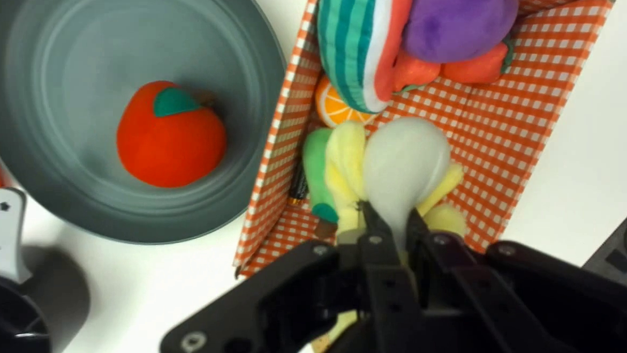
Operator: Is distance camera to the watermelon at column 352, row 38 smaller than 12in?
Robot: Yes.
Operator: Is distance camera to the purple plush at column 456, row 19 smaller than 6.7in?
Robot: No.
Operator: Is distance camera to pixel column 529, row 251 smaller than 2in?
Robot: No.
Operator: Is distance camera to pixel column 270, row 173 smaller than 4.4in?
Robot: No.
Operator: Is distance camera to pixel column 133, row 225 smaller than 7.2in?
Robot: No.
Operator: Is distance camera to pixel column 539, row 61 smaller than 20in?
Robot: Yes.
